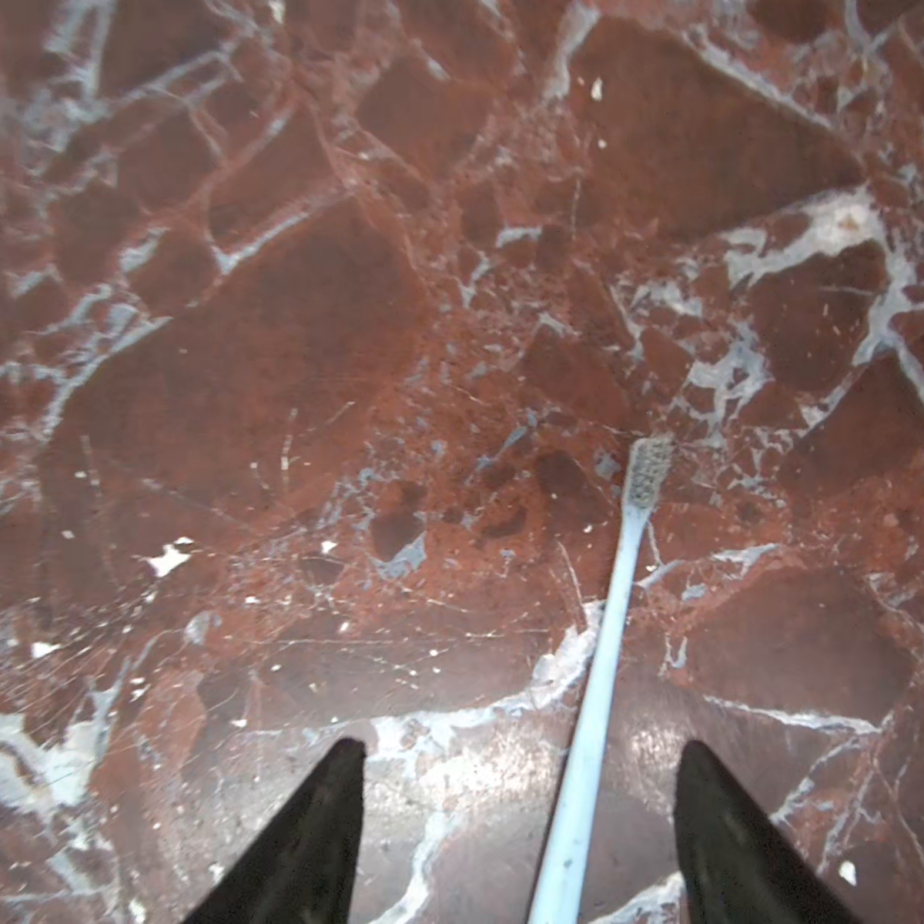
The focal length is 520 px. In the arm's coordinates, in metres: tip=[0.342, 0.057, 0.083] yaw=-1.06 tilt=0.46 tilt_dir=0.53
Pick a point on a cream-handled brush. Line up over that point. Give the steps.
Cream-handled brush: pixel (566, 852)
Going straight down, the gripper lands at: (520, 630)
Gap right in the picture: about 0.014 m
Gap up in the picture: about -0.064 m
Picture right, in the arm's axes = (cos(yaw), sin(yaw)) = (cos(-1.06), sin(-1.06)) = (0.489, -0.872)
Picture up, in the arm's axes = (-sin(yaw), cos(yaw)) = (0.872, 0.489)
Move = gap right * picture right + gap up * picture up = 0.014 * (0.489, -0.872) + (-0.064) * (0.872, 0.489) = (-0.049, -0.044) m
Goal = tip + move = (0.342, 0.057) + (-0.049, -0.044) = (0.293, 0.013) m
Distance to move = sqrt((-0.049)^2 + (-0.044)^2) = 0.066 m
Lined up to begin with (within 0.02 m)? 0.066 >= 0.02, so no
